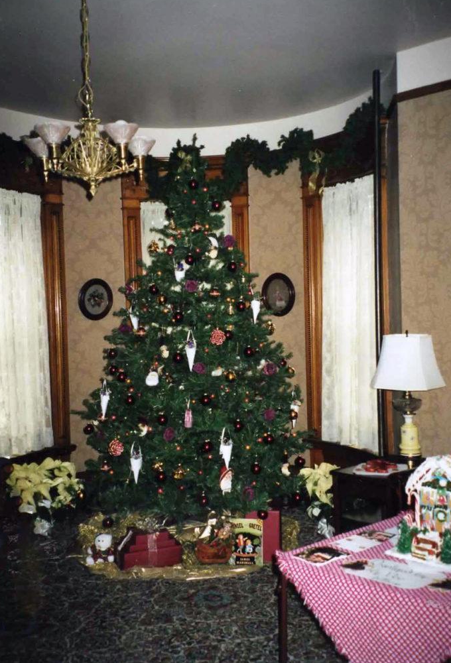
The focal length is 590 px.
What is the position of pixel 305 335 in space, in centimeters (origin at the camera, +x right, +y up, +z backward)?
(87, -5, -646)

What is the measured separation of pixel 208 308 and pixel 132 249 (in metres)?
2.40

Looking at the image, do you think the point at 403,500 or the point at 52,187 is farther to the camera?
the point at 52,187

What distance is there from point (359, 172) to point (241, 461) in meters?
3.11

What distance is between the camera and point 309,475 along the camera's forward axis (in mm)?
5354

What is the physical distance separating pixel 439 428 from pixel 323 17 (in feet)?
10.2

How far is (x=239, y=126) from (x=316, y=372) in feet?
9.21

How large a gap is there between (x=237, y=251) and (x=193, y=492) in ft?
6.23

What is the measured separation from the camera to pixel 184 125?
6439 millimetres

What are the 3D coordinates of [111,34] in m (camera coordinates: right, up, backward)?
(-0.83, 2.16, -4.32)

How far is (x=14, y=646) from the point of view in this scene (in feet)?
10.6

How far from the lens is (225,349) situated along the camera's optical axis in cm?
454

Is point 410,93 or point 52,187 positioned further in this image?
point 52,187

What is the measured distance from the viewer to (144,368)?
4611mm

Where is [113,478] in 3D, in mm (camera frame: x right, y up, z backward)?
(-884, -1163, -4705)

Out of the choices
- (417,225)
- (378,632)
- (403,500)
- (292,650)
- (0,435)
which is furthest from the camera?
(0,435)

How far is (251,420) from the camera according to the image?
448 cm

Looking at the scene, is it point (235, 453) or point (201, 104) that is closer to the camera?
point (235, 453)

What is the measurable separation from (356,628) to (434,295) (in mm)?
2891

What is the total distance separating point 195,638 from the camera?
3287 mm

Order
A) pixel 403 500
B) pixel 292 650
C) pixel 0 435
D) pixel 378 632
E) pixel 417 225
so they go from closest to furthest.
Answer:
pixel 378 632 → pixel 292 650 → pixel 403 500 → pixel 417 225 → pixel 0 435

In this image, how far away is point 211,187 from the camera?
492cm

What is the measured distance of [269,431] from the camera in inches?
177
